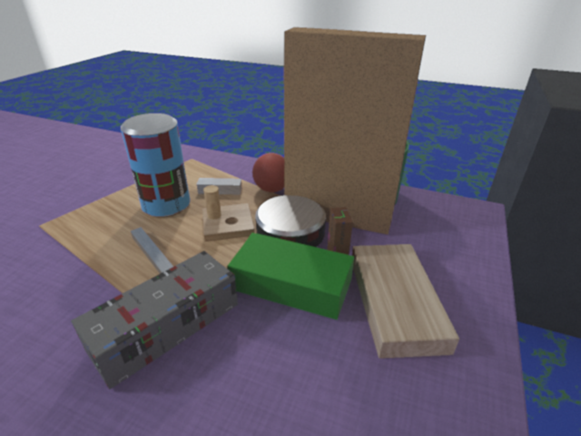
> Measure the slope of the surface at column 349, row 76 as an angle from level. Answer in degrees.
90
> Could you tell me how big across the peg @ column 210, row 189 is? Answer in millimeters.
18
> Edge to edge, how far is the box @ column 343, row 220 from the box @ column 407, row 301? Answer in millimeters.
8
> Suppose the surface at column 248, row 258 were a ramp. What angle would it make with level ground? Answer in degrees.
0
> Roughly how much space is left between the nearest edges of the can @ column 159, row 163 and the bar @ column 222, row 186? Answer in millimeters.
17
